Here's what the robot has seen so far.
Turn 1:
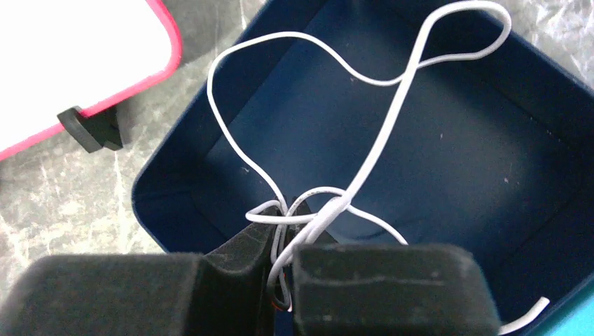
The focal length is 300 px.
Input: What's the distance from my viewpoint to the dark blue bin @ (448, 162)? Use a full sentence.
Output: The z-distance from the camera to the dark blue bin @ (448, 162) is 180 mm.
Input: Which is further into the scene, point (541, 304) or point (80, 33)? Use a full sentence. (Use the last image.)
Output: Depth comparison of point (541, 304) and point (80, 33): the farther is point (80, 33).
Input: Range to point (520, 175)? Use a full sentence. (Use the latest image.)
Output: Point (520, 175) sits 171 mm from the camera.
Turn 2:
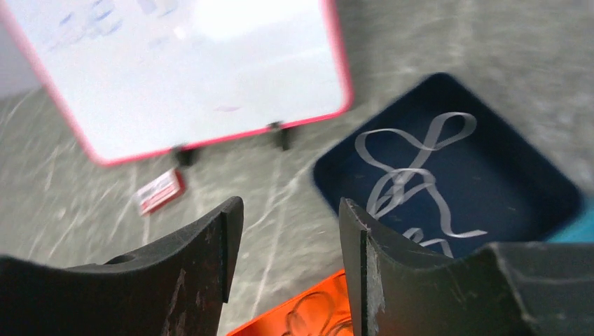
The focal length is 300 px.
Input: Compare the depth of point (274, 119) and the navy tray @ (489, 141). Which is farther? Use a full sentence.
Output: As for point (274, 119) and the navy tray @ (489, 141), the farther away is point (274, 119).
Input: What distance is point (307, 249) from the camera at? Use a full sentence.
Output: Seen from the camera, point (307, 249) lies at a depth of 365 mm.
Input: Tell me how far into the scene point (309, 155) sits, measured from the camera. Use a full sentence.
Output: The depth of point (309, 155) is 395 mm.
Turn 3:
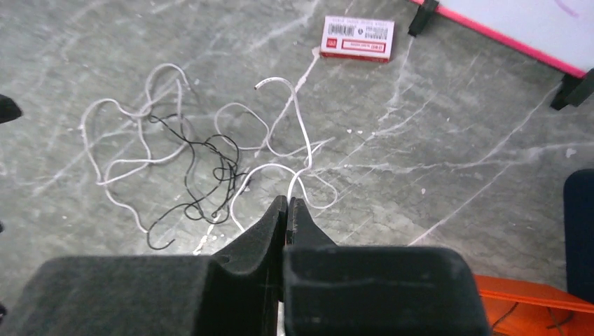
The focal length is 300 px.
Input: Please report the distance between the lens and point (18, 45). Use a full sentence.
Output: In camera coordinates, point (18, 45) has a depth of 358 mm.
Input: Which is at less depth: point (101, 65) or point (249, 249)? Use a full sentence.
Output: Of point (101, 65) and point (249, 249), the camera is closer to point (249, 249).
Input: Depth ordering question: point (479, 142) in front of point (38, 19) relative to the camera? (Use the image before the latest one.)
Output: yes
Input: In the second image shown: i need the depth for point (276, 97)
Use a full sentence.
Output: The distance between the lens and point (276, 97) is 363 mm.
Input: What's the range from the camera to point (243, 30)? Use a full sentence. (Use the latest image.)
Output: Looking through the camera, point (243, 30) is about 330 mm away.
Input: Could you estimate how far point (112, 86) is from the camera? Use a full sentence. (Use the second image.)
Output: Point (112, 86) lies at roughly 408 mm from the camera.
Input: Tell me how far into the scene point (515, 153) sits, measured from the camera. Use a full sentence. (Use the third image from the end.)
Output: The photo places point (515, 153) at a depth of 171 mm.
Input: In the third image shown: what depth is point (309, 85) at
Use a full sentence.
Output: Point (309, 85) lies at roughly 317 mm from the camera.
